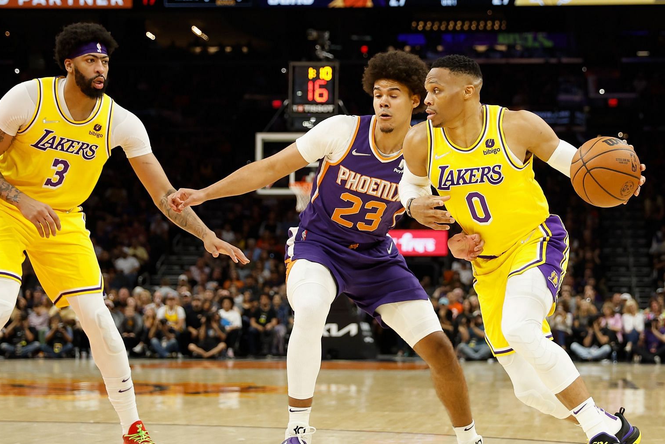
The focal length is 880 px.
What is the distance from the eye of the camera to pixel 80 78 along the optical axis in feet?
15.9

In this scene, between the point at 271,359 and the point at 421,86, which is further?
the point at 271,359

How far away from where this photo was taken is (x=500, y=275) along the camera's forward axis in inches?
180

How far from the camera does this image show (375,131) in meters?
4.85

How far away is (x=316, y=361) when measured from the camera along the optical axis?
15.4ft

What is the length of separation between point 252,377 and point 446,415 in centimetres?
442

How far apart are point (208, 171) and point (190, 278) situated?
17.3 feet

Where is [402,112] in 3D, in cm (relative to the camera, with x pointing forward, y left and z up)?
(487, -39, 60)

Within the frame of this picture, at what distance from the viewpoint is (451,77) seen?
460 centimetres

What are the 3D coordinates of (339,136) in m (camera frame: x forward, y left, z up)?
(4.80, -0.04, 0.46)

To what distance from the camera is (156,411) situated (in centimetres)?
723

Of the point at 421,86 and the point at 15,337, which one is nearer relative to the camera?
the point at 421,86

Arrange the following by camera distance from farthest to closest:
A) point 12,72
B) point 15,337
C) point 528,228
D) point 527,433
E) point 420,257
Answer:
1. point 12,72
2. point 420,257
3. point 15,337
4. point 527,433
5. point 528,228

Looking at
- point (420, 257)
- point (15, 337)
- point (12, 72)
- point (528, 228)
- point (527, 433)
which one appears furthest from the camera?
point (12, 72)

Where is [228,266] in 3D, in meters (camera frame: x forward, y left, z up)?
(18.60, 2.20, -0.95)

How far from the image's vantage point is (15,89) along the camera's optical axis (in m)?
4.82

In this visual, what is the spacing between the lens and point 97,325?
15.9ft

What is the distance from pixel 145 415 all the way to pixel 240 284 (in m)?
10.2

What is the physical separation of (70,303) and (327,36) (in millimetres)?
11146

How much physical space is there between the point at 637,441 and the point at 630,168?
1333 mm

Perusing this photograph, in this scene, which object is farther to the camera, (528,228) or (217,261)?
(217,261)

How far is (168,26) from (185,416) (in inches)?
800

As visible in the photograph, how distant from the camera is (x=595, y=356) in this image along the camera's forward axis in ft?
47.4
